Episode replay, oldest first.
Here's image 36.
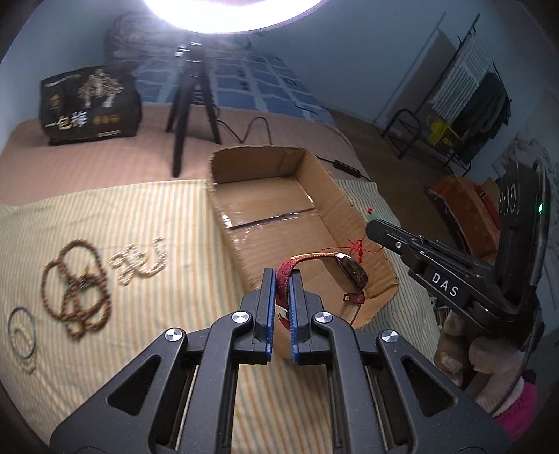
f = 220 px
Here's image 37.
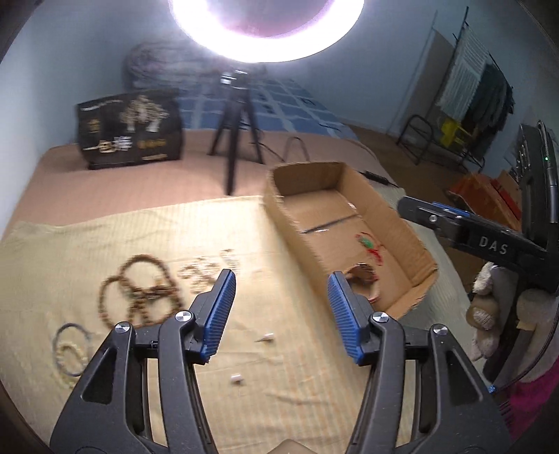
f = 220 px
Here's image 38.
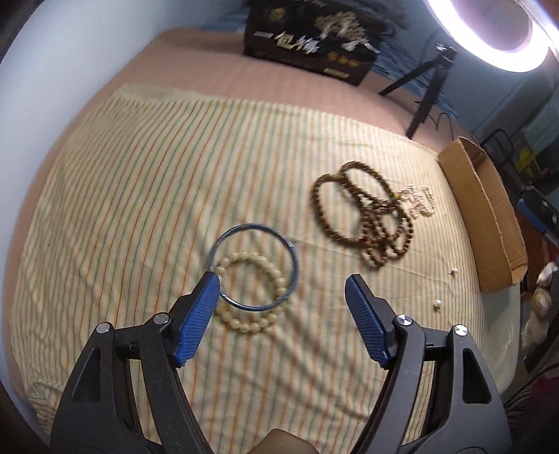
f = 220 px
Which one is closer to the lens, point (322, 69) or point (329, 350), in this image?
point (329, 350)
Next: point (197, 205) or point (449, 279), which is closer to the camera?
point (197, 205)
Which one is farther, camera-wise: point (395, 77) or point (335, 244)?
point (395, 77)
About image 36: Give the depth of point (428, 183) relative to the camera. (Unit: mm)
1555
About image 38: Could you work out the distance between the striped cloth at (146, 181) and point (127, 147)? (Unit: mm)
55
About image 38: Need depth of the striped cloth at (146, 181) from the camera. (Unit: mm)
170
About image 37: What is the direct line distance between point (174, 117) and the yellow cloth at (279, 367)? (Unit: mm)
413
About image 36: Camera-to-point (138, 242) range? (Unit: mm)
219
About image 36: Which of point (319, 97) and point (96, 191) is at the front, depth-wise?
point (96, 191)
